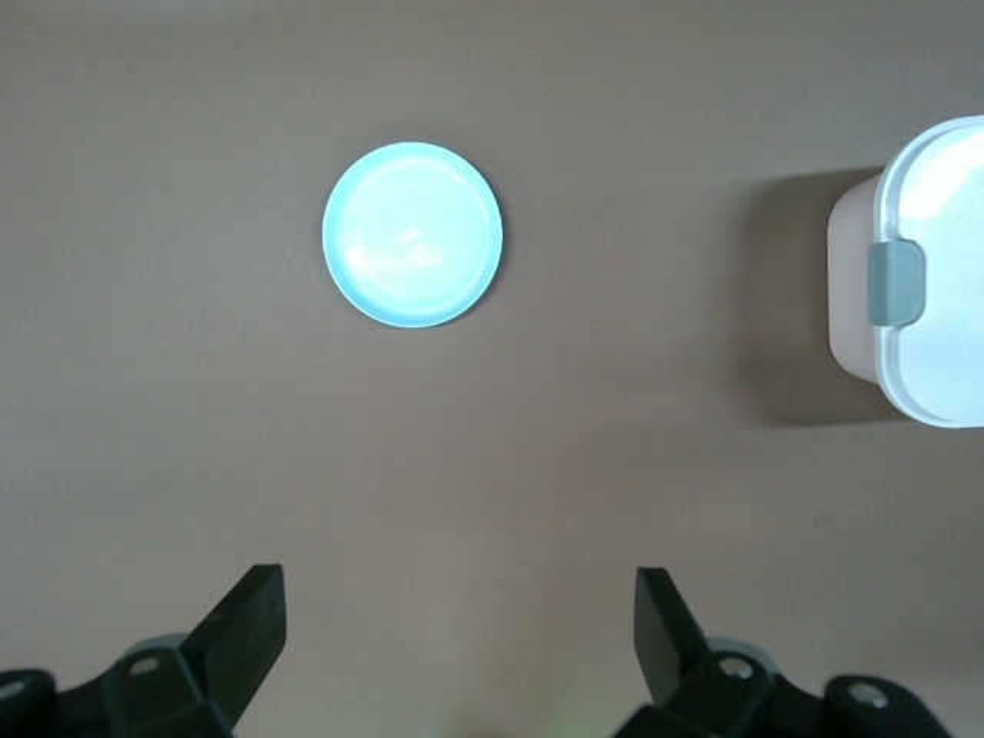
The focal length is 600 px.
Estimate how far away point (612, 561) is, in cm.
65.9
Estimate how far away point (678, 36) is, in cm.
58.5
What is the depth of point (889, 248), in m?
0.452
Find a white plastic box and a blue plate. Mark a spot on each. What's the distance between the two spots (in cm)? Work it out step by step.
White plastic box: at (907, 231), depth ≈ 45.1 cm
Blue plate: at (411, 234), depth ≈ 61.6 cm
Offset in the image plane ≈ 40.4 cm
Depth offset = 61.6 − 45.1 = 16.5 cm
Distance = √(offset in the image plane² + depth offset²) = √(40.4² + 16.5²) = 43.6 cm
